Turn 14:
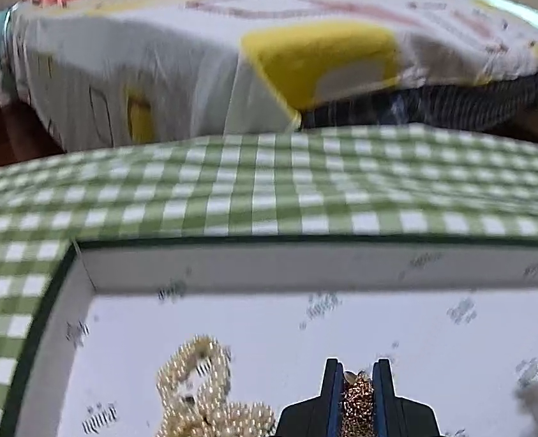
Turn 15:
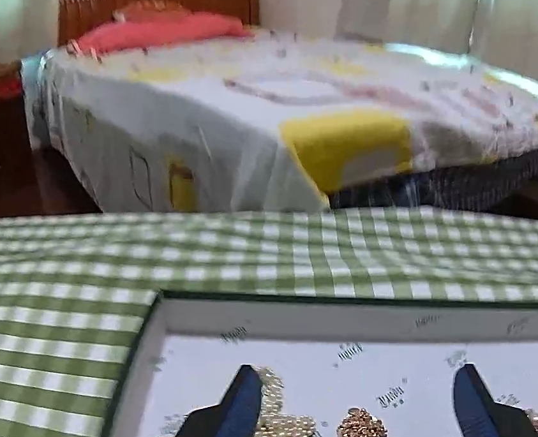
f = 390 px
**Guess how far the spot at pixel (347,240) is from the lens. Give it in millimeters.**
383 mm

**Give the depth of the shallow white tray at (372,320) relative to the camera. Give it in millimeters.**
240 mm

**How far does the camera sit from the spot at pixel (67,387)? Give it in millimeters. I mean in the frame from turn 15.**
215 mm

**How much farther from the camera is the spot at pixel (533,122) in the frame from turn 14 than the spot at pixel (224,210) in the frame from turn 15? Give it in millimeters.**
817 mm

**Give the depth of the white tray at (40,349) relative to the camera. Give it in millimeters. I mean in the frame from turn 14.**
142 mm

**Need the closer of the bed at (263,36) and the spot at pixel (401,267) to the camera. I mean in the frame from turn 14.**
The spot at pixel (401,267)

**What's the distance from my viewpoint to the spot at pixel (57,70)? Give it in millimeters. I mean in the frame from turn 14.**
813 mm

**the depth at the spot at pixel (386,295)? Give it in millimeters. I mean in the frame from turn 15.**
274 mm

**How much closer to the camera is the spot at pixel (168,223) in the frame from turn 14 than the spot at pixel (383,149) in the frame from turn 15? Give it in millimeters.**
268 mm

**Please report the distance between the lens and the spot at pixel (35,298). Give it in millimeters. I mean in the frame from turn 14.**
200 mm

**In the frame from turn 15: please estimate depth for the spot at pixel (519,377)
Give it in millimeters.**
207 mm

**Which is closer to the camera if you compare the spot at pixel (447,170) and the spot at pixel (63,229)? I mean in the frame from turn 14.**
The spot at pixel (63,229)

